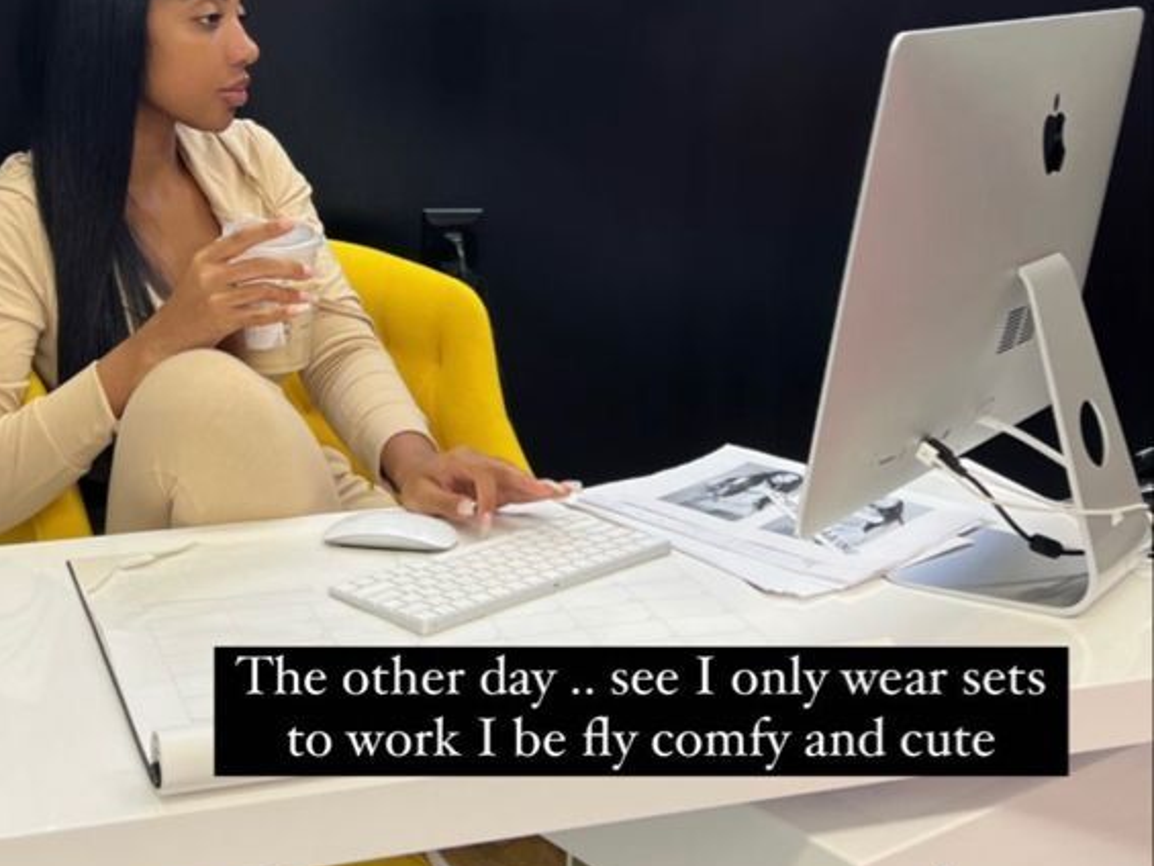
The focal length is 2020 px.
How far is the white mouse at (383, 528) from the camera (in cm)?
222.3
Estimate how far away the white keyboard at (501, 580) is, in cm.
210.9
